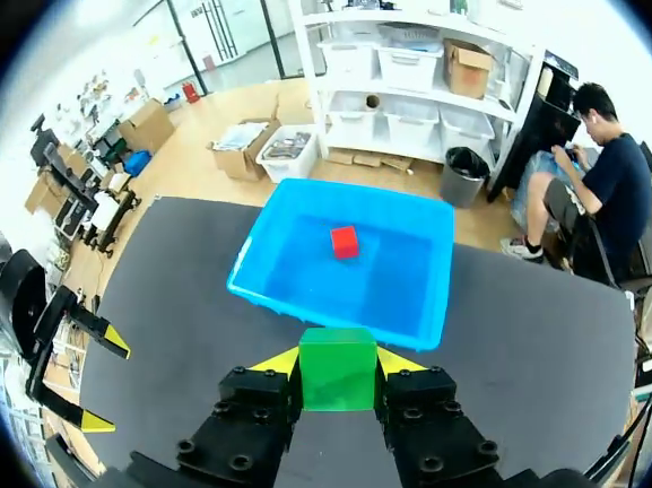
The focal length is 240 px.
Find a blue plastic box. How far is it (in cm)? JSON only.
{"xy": [388, 290], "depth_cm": 28.9}
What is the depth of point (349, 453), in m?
0.205
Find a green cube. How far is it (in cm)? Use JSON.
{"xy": [337, 358], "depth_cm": 9.6}
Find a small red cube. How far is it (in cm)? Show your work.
Pixel: (345, 243)
Endpoints: (342, 228), (348, 258)
Apparent size = sqrt((348 - 342)^2 + (258 - 228)^2) = 31 px
Actual size ≈ 3.9 cm
Depth = focal length * actual size / apparent size = 240 * 3.9 / 31 = 30.2 cm
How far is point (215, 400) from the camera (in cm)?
24.0
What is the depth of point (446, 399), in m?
0.072
